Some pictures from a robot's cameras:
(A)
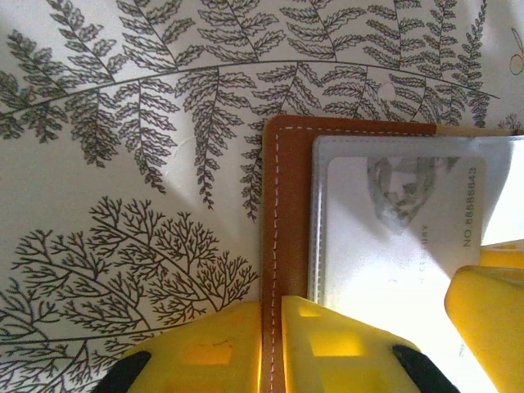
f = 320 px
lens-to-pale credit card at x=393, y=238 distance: 3.8 inches
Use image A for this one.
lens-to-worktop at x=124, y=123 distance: 2.9 inches
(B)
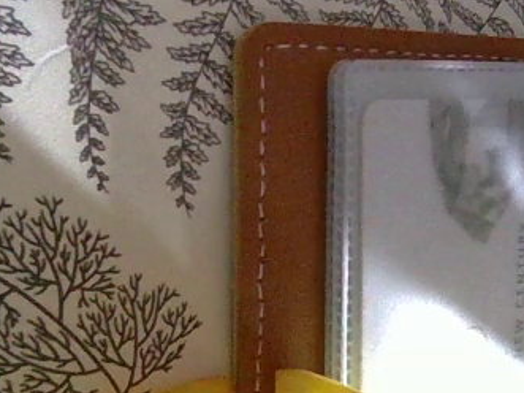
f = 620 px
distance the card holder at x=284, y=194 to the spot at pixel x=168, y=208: 0.7 inches
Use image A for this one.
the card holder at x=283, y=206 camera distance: 3.5 inches
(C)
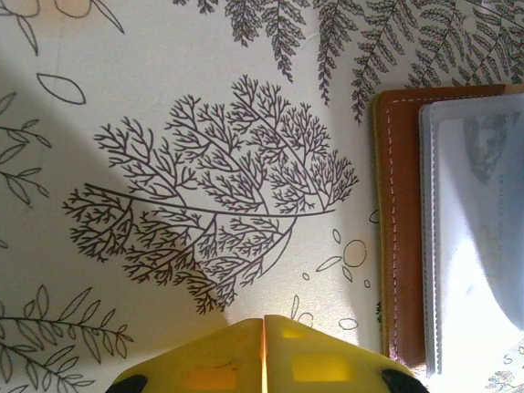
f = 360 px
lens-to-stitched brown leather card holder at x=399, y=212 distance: 4.3 inches
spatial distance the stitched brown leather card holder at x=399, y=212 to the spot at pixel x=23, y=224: 3.9 inches
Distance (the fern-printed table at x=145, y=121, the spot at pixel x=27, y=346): 2.1 inches
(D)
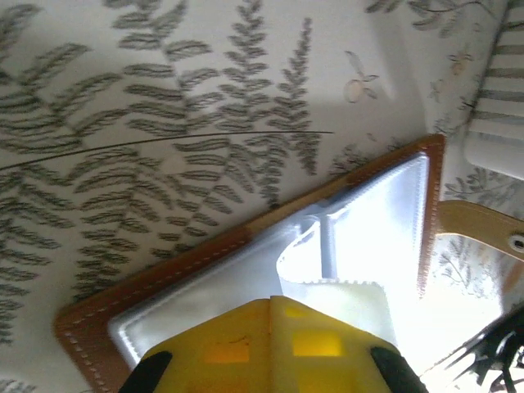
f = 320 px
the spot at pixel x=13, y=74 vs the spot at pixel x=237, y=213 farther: the spot at pixel x=237, y=213
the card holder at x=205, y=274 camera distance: 3.9 inches
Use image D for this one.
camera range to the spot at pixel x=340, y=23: 3.9 inches
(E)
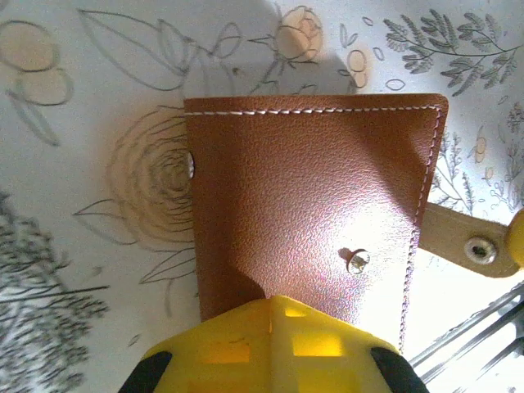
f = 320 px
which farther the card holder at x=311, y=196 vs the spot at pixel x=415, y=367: the spot at pixel x=415, y=367
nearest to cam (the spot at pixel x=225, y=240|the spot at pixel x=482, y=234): the spot at pixel x=225, y=240
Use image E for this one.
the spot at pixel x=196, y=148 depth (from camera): 2.9 inches
